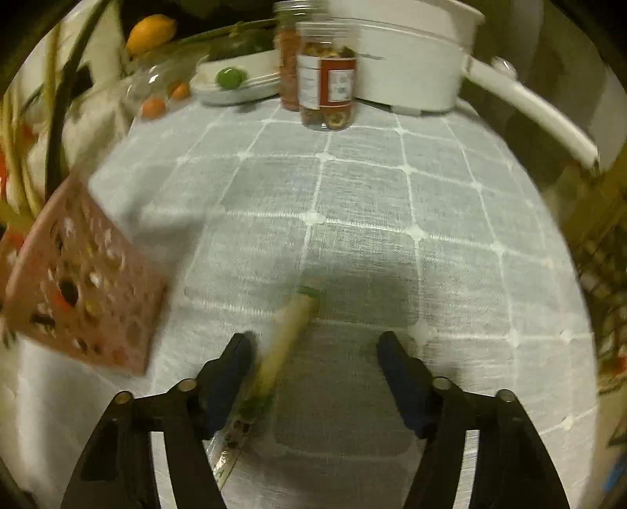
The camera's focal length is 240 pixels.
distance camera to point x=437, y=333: 11.8 cm
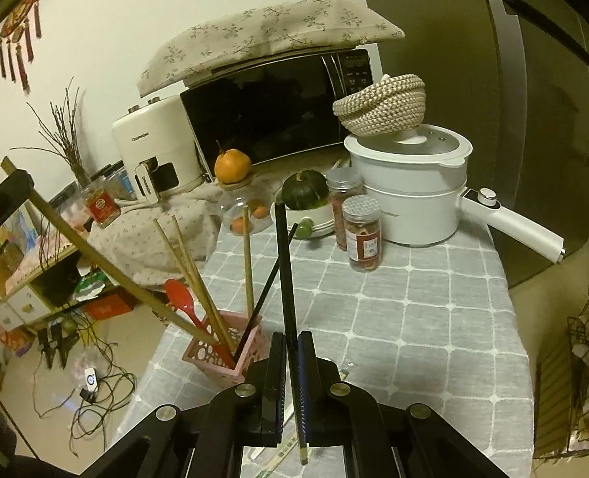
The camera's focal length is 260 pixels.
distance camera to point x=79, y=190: 80.5 cm
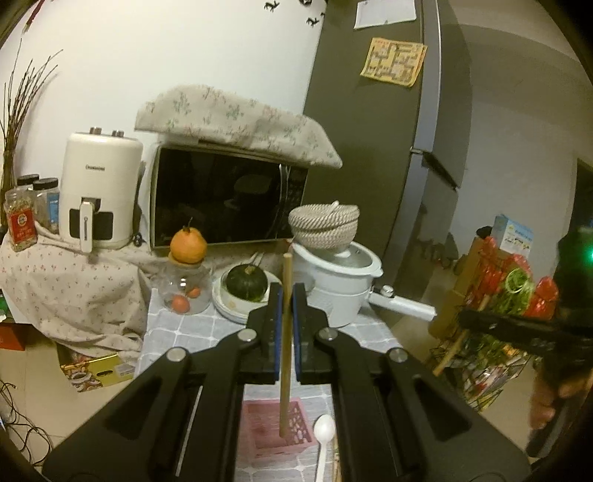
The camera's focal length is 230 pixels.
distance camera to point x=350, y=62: 71.0 cm
